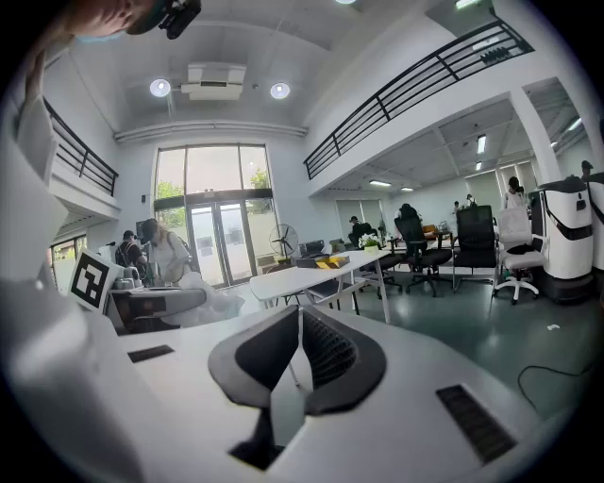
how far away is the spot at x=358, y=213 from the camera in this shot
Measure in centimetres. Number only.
589.7
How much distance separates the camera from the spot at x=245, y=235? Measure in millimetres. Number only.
3977
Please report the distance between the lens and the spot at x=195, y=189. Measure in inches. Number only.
133.7
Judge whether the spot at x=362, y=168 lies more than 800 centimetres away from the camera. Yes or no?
no
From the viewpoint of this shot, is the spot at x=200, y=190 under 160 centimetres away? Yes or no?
no
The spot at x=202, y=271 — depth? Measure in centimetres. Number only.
334.4
